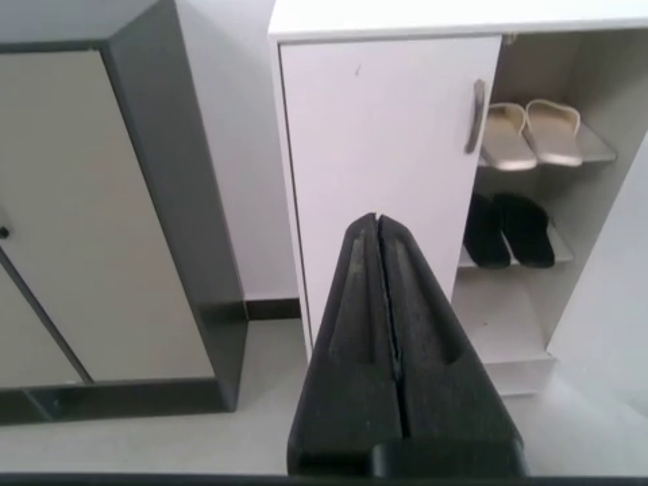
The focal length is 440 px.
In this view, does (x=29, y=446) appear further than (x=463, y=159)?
Yes

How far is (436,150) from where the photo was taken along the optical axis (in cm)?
57.3

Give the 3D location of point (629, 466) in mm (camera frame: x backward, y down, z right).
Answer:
(-871, 448, 612)

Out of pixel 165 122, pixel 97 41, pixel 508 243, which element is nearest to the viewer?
pixel 97 41

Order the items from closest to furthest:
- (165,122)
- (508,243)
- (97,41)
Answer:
(97,41), (165,122), (508,243)

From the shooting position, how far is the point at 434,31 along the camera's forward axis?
0.476 m

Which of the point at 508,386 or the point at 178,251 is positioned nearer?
the point at 178,251

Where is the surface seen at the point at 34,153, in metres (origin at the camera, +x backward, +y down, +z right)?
(-0.562, -0.110, -0.354)

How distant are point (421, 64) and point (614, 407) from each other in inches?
35.89

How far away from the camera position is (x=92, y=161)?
1.858ft

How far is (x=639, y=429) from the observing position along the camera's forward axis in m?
0.936

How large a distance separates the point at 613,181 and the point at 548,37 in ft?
0.923

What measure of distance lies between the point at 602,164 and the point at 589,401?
58.4 cm

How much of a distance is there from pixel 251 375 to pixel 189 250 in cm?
45.9

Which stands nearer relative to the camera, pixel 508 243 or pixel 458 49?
pixel 458 49

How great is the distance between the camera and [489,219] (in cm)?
85.9

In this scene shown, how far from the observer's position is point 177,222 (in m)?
0.673

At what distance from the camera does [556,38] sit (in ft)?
2.490

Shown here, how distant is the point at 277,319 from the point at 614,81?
2.851 feet

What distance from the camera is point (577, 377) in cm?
101.8

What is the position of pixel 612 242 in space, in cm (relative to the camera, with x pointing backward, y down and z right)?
(-68.5, -0.1, 45.0)

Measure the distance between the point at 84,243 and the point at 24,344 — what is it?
302 millimetres

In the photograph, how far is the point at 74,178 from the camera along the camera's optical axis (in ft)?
1.915
